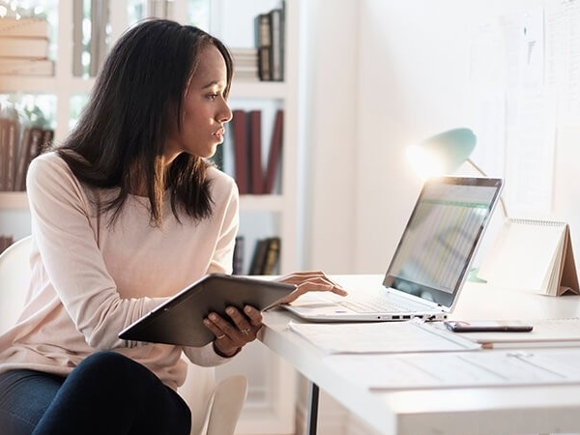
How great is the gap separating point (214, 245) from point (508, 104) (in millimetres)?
783

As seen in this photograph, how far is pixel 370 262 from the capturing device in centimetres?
322

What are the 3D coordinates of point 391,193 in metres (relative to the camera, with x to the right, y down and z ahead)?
(0.31, -0.07, 3.02)

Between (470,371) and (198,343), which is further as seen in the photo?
(198,343)

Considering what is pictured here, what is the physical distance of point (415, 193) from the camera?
2.82 meters

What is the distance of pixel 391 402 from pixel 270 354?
7.98 feet

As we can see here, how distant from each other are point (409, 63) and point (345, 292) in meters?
1.37

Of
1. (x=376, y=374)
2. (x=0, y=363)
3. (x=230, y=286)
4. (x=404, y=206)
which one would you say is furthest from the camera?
(x=404, y=206)

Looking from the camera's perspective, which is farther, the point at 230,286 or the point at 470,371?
the point at 230,286

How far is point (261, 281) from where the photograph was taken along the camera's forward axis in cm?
141

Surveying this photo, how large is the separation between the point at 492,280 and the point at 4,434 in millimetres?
977

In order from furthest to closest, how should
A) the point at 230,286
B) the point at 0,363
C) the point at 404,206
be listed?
the point at 404,206
the point at 0,363
the point at 230,286

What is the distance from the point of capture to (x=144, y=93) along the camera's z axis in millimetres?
1896

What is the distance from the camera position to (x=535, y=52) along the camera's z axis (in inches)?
83.8

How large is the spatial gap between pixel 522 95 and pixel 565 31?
21 centimetres

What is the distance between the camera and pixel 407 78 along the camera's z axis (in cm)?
292

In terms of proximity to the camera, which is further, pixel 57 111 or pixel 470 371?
pixel 57 111

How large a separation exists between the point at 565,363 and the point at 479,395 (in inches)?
8.6

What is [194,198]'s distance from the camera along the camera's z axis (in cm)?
195

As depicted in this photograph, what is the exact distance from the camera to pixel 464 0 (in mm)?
2514

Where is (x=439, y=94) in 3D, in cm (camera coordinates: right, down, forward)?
(41, -33, 268)

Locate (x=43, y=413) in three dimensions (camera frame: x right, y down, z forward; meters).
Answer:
(-0.40, 0.32, 1.61)

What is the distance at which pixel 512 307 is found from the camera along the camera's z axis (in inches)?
66.3
